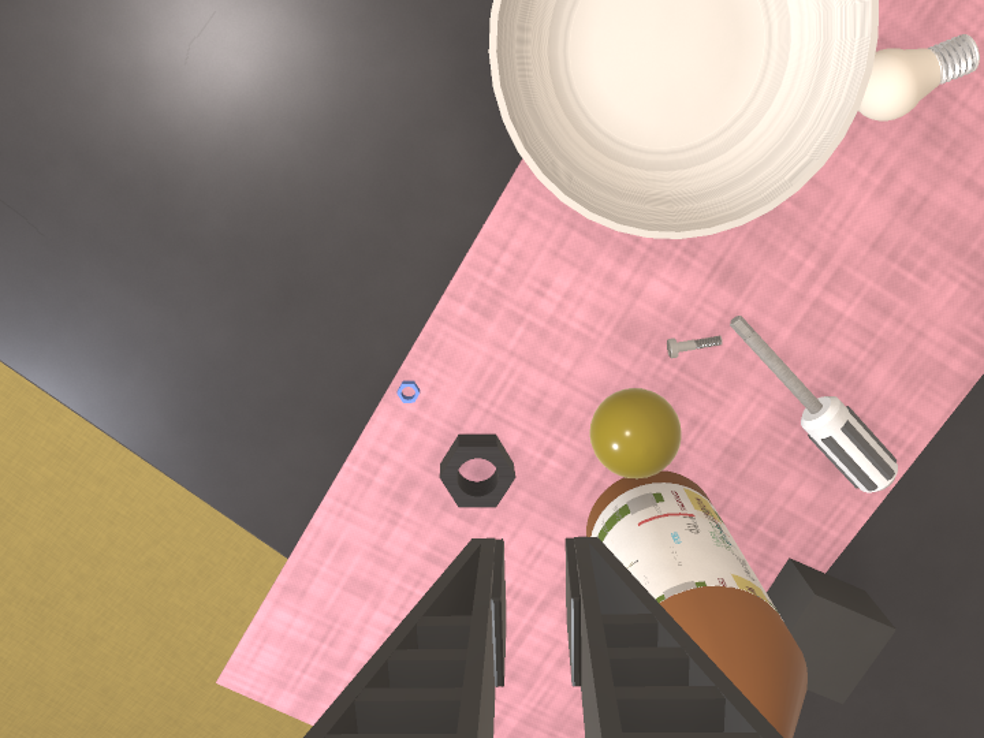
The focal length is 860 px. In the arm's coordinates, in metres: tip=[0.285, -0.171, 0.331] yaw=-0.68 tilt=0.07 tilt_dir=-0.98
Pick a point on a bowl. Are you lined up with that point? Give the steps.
Bowl: pixel (679, 103)
Where the gripper would land: (486, 261)
Gap right in the picture ≈ 0.087 m
Gap up in the picture ≈ 0.067 m
Picture right, in the arm's axes = (cos(yaw), sin(yaw)) = (cos(-0.68), sin(-0.68)) = (0.778, -0.629)
Picture up, in the arm's axes = (-sin(yaw), cos(yaw)) = (0.629, 0.778)
Move = gap right × picture right + gap up × picture up = 0.087 × (0.778, -0.629) + 0.067 × (0.629, 0.778) = (0.110, -0.003) m
Target = tip + move = (0.285, -0.171) + (0.110, -0.003) = (0.395, -0.174) m
Distance to move = √(0.110² + (-0.003)²) = 0.110 m
Lined up (within 0.02 m)? 0.110 ≥ 0.02, so no
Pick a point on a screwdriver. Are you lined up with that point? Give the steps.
Screwdriver: pixel (830, 424)
Where the gripper would land: (486, 261)
Gap right in the picture ≈ 0.160 m
Gap up in the picture ≈ -0.080 m
Picture right, in the arm's axes = (cos(yaw), sin(yaw)) = (cos(-0.68), sin(-0.68)) = (0.778, -0.629)
Picture up, in the arm's axes = (-sin(yaw), cos(yaw)) = (0.629, 0.778)
Move = gap right × picture right + gap up × picture up = 0.160 × (0.778, -0.629) + (-0.080) × (0.629, 0.778) = (0.074, -0.163) m
Target = tip + move = (0.285, -0.171) + (0.074, -0.163) = (0.359, -0.334) m
Distance to move = √(0.074² + (-0.163)²) = 0.179 m
Lined up (within 0.02 m)? 0.179 ≥ 0.02, so no
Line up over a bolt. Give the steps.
Bolt: pixel (690, 345)
Where the gripper would land: (486, 261)
Gap right in the picture ≈ 0.096 m
Gap up in the picture ≈ -0.044 m
Picture right, in the arm's axes = (cos(yaw), sin(yaw)) = (cos(-0.68), sin(-0.68)) = (0.778, -0.629)
Picture up, in the arm's axes = (-sin(yaw), cos(yaw)) = (0.629, 0.778)
Move = gap right × picture right + gap up × picture up = 0.096 × (0.778, -0.629) + (-0.044) × (0.629, 0.778) = (0.047, -0.095) m
Target = tip + move = (0.285, -0.171) + (0.047, -0.095) = (0.332, -0.266) m
Distance to move = √(0.047² + (-0.095)²) = 0.106 m
Lined up already (within 0.02 m)? 0.106 ≥ 0.02, so no
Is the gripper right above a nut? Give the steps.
Nut: pixel (407, 398)
Where the gripper would land: (486, 261)
Gap right in the picture ≈ -0.041 m
Gap up in the picture ≈ -0.065 m
Picture right, in the arm's axes = (cos(yaw), sin(yaw)) = (cos(-0.68), sin(-0.68)) = (0.778, -0.629)
Picture up, in the arm's axes = (-sin(yaw), cos(yaw)) = (0.629, 0.778)
Move = gap right × picture right + gap up × picture up = -0.041 × (0.778, -0.629) + (-0.065) × (0.629, 0.778) = (-0.073, -0.025) m
Target = tip + move = (0.285, -0.171) + (-0.073, -0.025) = (0.212, -0.196) m
Distance to move = √((-0.073)² + (-0.025)²) = 0.077 m
Lined up (within 0.02 m)? 0.077 ≥ 0.02, so no
